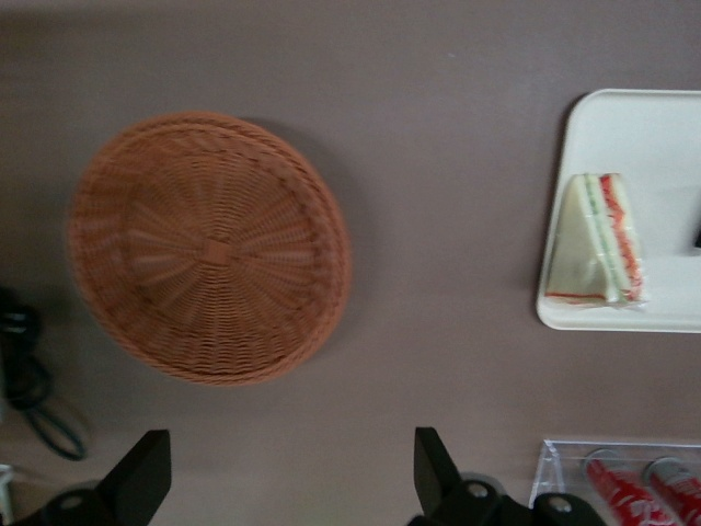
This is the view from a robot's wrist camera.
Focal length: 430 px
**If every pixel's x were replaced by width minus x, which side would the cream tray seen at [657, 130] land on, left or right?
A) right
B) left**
B)

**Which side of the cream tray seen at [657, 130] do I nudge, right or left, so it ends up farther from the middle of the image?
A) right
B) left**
B)

